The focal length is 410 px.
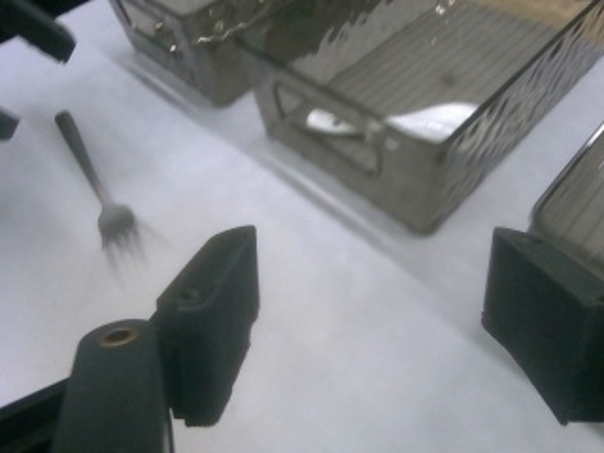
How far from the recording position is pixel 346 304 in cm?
22.2

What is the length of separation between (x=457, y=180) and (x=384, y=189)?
0.133 feet

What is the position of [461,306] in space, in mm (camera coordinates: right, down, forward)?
(84, 42, 210)

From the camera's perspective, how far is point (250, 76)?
0.265 metres

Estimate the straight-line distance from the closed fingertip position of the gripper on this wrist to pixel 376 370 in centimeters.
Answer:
11.1

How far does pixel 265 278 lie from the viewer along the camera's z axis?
9.45 inches

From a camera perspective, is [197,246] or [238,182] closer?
[197,246]

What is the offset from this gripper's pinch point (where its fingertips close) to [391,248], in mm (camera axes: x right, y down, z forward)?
(35, 6, 125)

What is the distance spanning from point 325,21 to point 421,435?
267mm

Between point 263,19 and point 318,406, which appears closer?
point 318,406

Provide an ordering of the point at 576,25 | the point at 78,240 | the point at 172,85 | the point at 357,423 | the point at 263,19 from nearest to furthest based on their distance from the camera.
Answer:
1. the point at 357,423
2. the point at 576,25
3. the point at 263,19
4. the point at 78,240
5. the point at 172,85

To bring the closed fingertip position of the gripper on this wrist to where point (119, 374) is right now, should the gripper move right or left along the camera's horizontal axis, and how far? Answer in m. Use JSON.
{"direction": "left", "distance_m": 0.043}

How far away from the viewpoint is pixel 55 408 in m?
0.063

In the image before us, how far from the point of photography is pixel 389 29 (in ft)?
1.131

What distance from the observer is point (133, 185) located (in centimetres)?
30.1

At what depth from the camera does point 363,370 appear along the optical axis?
20.1 cm

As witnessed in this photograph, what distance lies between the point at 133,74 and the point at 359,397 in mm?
338

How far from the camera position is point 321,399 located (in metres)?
0.197

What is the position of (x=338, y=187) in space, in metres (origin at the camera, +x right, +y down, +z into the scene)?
(0.025, -0.025, 0.268)

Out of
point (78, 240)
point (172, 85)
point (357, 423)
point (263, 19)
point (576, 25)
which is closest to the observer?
point (357, 423)

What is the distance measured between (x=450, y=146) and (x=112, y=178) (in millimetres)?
241

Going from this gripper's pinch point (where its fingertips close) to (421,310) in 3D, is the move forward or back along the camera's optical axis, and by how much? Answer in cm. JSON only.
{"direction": "forward", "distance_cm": 10.1}

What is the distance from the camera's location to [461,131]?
0.586 ft

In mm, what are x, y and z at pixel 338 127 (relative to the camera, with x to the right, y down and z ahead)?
(21, -54, 223)

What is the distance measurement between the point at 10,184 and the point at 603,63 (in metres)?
0.457

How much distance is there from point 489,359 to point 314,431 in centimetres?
9.1

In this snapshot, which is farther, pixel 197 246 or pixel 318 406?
pixel 197 246
